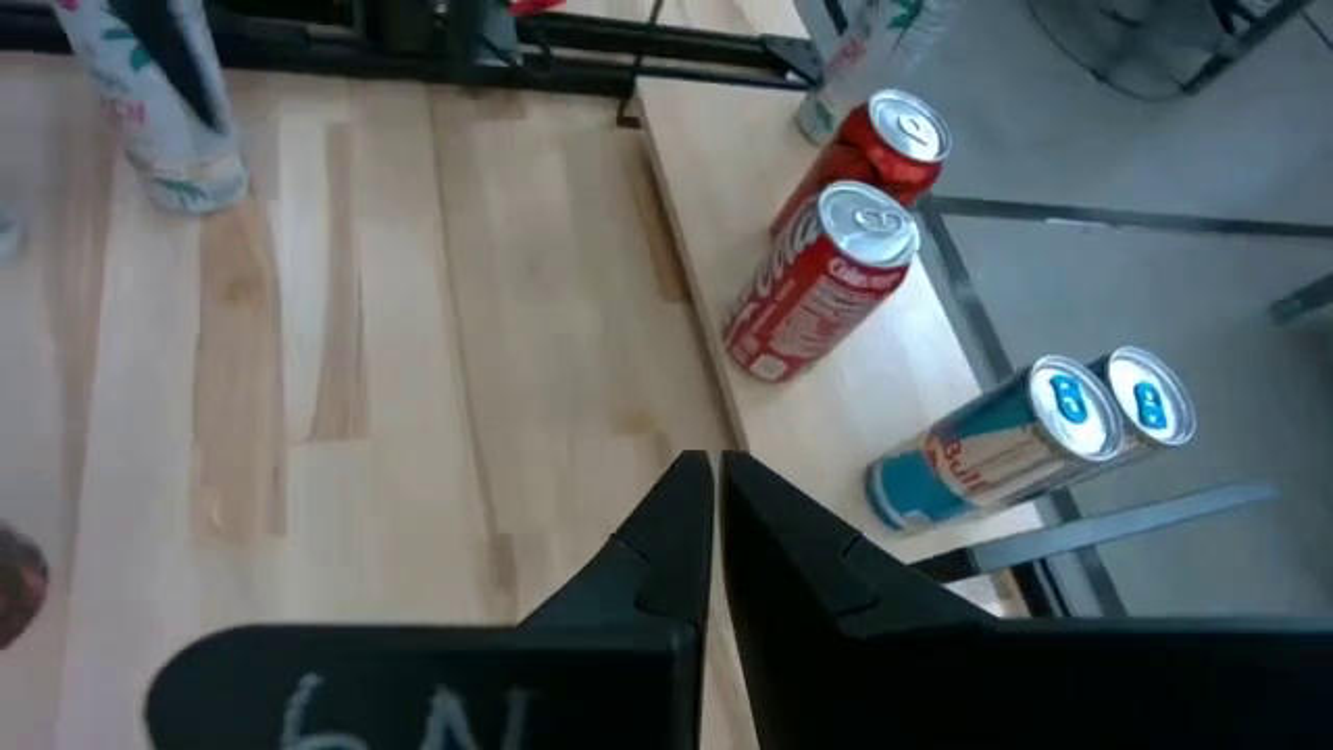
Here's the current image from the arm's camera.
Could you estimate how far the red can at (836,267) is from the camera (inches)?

12.9 in

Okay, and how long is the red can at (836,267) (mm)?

127 mm

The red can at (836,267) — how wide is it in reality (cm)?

6.2 cm

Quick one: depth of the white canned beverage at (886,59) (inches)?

18.5 in

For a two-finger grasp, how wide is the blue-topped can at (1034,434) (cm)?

5.2 cm

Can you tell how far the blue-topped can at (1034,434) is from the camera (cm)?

30.0 cm

